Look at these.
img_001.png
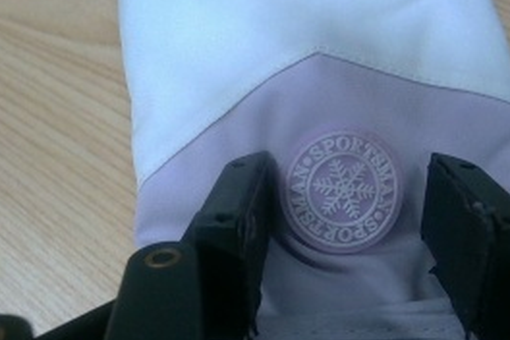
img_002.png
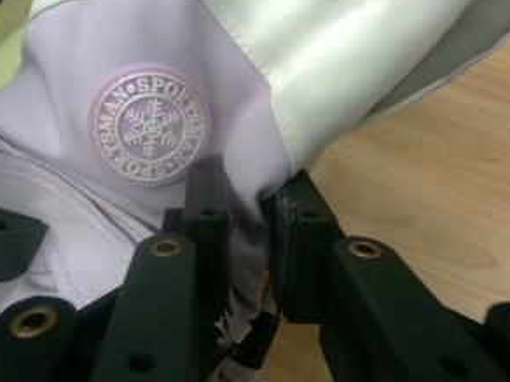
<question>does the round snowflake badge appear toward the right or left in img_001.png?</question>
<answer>right</answer>
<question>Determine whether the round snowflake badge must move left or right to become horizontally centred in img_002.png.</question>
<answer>right</answer>
